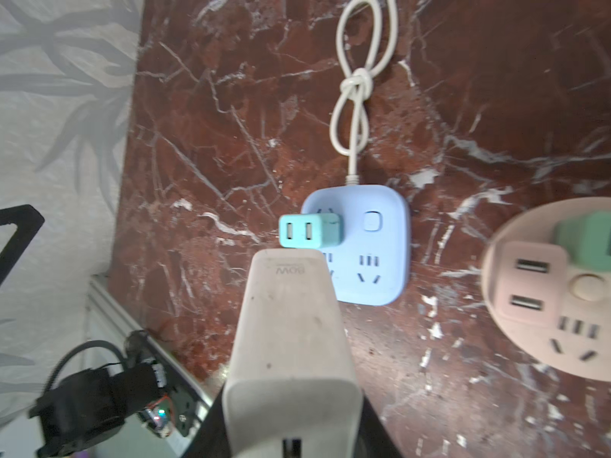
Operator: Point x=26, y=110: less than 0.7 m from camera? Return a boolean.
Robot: True
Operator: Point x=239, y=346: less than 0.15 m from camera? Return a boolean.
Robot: True
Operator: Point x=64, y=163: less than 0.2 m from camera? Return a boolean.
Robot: False
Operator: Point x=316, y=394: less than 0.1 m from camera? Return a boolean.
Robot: True
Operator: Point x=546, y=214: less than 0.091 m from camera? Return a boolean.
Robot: False
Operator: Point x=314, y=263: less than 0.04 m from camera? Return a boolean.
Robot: False
